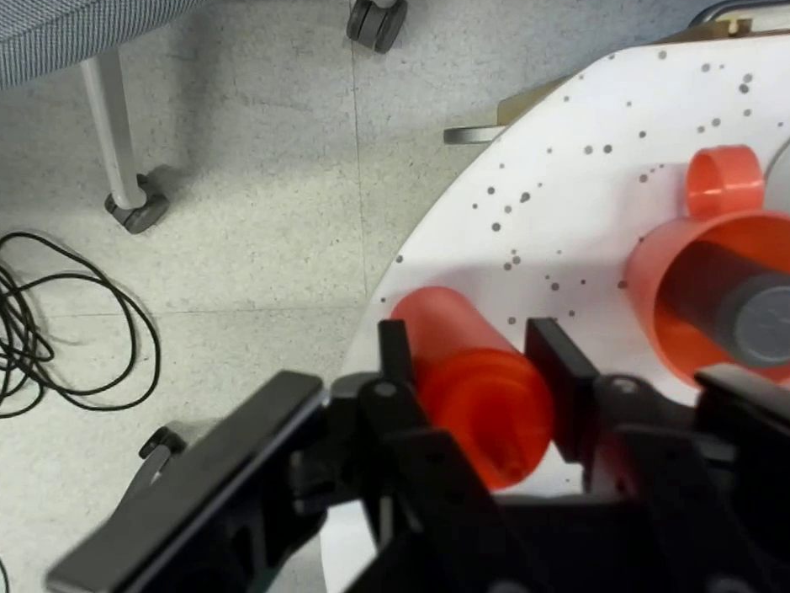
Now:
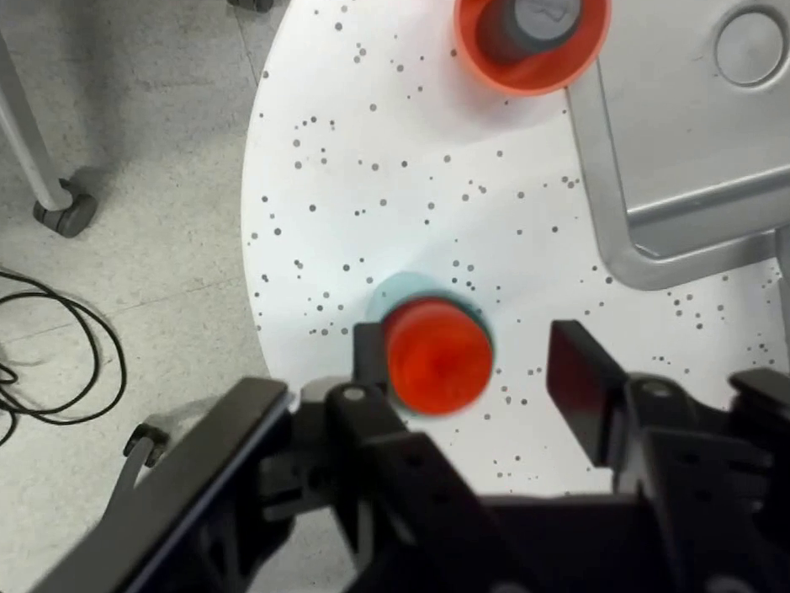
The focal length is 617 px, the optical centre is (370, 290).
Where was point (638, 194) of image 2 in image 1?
hidden
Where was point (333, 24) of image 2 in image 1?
[486, 233]
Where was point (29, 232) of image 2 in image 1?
[97, 216]
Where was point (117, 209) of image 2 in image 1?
[187, 214]
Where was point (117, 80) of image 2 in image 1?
[217, 87]
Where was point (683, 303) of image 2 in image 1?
out of view
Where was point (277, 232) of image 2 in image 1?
hidden
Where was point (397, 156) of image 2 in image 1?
hidden
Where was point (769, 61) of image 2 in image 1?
out of view
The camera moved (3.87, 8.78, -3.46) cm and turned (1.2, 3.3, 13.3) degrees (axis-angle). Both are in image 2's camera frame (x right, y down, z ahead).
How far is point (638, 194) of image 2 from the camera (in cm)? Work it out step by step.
Same point in image 1: hidden, so can't triangulate
Depth by eye ≈ 34.6 cm
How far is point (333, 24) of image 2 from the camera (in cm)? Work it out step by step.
Same point in image 1: (486, 233)
Lens distortion: small
With the camera's turn undone = (486, 233) rotated by (-1.2, -3.3, -13.3) degrees = (435, 226)
Parallax in y = 226 − 24 = 202 px
Pixels from centre = 226 − 290 = -64 px
Depth = (focal length × move down − pixels from centre × move ahead) ÷ parallax = (617 × 8.78 − (-64) × (-3.46)) ÷ 202 = (5417.26 − 221.44) ÷ 202 = 5195.82 ÷ 202 = 25.7 cm
